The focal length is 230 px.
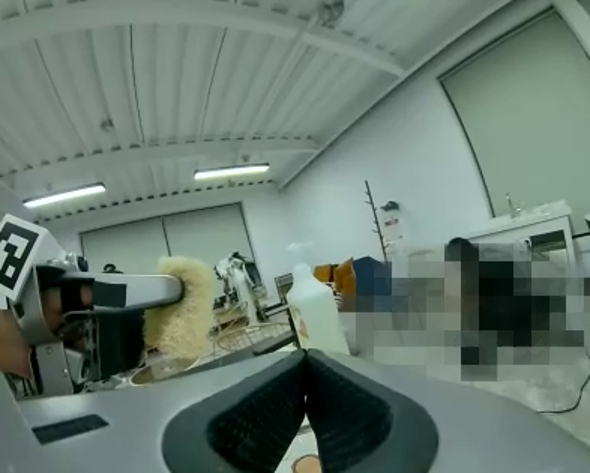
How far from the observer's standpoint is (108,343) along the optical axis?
0.538ft

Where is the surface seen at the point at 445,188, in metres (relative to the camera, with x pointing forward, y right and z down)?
(2.323, 1.755, -0.577)

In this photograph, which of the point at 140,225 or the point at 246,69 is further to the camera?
the point at 140,225

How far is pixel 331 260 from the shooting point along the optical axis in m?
4.223

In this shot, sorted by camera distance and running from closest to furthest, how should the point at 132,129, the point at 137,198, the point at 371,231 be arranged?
the point at 132,129, the point at 371,231, the point at 137,198

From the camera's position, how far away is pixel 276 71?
2.104m

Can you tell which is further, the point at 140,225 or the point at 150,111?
the point at 140,225

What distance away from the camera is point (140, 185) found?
3.581 m

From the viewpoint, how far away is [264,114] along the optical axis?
2.819 meters

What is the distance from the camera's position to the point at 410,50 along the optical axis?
2.002m

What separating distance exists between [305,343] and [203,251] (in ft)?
15.501

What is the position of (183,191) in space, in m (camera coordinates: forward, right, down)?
(4.503, -2.338, -0.950)

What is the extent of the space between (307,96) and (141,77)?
74.35 inches

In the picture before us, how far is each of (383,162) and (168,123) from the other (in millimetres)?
2833

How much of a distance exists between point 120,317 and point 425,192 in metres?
3.017

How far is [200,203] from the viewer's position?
15.331ft

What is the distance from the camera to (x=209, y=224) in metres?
4.854

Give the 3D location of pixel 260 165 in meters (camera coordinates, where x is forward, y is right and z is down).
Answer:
(3.581, -0.564, -1.143)

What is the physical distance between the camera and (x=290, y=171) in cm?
471.5

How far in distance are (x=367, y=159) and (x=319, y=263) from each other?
7.386 ft

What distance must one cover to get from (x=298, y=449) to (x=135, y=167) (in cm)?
390.5

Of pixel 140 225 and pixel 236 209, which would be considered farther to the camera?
pixel 236 209

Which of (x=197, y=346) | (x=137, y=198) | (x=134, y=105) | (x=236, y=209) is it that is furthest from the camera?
(x=236, y=209)
